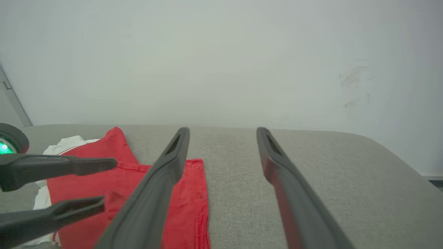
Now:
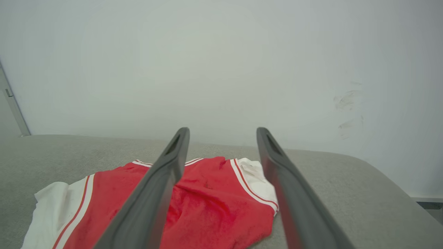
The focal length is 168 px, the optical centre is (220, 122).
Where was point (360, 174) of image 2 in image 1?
[366, 151]
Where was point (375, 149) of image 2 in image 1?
[381, 127]
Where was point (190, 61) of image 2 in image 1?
[187, 42]
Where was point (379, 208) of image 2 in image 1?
[387, 183]
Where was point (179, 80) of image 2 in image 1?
[176, 63]
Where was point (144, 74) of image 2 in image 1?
[140, 59]
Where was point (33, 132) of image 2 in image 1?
[34, 122]
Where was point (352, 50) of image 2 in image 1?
[358, 22]
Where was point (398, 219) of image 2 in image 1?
[406, 194]
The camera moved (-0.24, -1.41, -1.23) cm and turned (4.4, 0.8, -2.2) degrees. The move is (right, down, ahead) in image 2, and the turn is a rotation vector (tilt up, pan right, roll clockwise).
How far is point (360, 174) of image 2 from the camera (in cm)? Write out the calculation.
Same point in image 1: (366, 151)
Lens distortion: too large to triangulate
Depth: about 36.1 cm
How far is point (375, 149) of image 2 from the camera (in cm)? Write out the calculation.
Same point in image 1: (381, 127)
Lens distortion: too large to triangulate
Depth: about 60.1 cm
